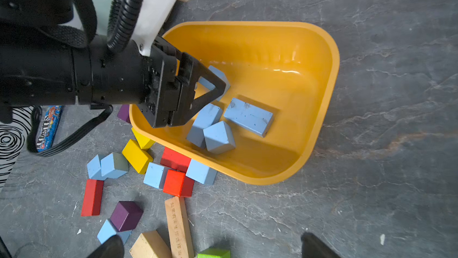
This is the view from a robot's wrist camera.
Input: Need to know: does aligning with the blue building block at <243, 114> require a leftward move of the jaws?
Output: no
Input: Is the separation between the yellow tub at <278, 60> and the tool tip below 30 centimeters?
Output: yes
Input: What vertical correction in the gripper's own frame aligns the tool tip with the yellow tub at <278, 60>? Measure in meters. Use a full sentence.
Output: In the gripper's frame, the vertical correction needed to align with the yellow tub at <278, 60> is 0.065 meters up.
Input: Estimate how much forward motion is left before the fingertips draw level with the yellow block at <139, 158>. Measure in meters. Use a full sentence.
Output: Moving straight along its axis, the tool tip reaches the level of the yellow block at <139, 158> after 0.195 meters.
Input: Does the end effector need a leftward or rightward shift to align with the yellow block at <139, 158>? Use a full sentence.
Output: Aligning the TCP with the yellow block at <139, 158> requires a shift to the left.
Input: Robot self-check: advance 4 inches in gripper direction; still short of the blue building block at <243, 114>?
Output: yes
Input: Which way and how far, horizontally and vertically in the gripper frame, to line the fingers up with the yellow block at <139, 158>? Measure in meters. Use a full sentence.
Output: Aligning the claw with the yellow block at <139, 158> in gripper coordinates takes 0.121 meters to the left and 0.077 meters down.
